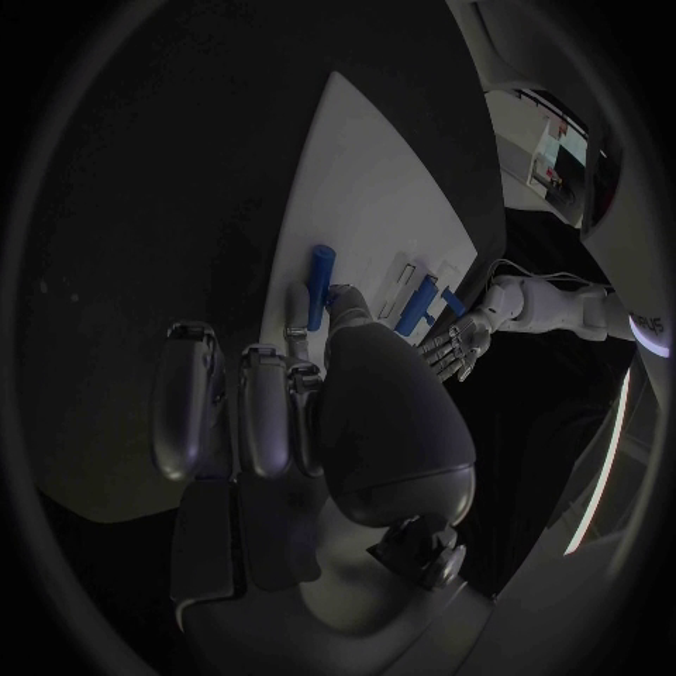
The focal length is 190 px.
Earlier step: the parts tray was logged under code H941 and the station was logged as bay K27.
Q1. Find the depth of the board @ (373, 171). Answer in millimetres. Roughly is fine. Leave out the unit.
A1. 102

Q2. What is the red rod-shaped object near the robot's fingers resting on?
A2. It's blue, not red; a pale flat surface.

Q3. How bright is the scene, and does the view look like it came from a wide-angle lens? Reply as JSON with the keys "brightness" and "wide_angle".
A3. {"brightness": "dim", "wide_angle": true}

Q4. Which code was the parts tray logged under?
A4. H941

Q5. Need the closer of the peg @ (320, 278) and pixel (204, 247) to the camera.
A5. pixel (204, 247)

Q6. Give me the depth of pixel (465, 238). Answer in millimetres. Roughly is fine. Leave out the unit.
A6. 233

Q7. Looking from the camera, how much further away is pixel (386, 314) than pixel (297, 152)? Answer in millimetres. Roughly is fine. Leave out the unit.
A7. 123

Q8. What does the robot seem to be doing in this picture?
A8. It seems to be reaching for or handling small parts on a work surface.

